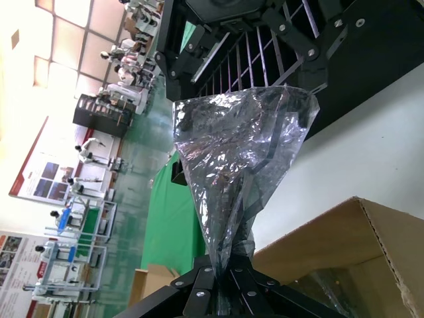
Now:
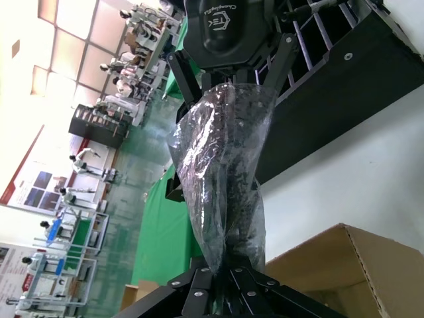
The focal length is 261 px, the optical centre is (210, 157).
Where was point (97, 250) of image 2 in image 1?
[106, 237]
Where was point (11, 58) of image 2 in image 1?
[11, 49]
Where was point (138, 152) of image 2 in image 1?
[143, 140]
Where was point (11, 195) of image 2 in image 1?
[21, 186]
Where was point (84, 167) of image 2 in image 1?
[90, 157]
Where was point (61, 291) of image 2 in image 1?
[75, 277]
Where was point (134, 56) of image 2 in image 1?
[134, 43]
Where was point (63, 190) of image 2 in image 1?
[71, 180]
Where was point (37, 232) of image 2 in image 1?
[48, 222]
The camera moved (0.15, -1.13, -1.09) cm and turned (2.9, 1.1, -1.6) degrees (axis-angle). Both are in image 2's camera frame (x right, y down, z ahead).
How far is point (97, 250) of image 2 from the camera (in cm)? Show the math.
In image 1: (106, 237)
Lens distortion: small
Without the rotation = (106, 237) rotated by (-2.9, -1.1, 1.6) degrees = (96, 249)
Parallax in x = 96 − 97 = -1 px, too small to triangulate
Estimated depth ≈ 582.2 cm
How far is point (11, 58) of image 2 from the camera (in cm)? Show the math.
In image 1: (11, 49)
Lens distortion: small
Without the rotation = (11, 49) rotated by (-2.9, -1.1, 1.6) degrees = (10, 57)
Parallax in x = 10 − 11 = -1 px, too small to triangulate
Estimated depth ≈ 575.0 cm
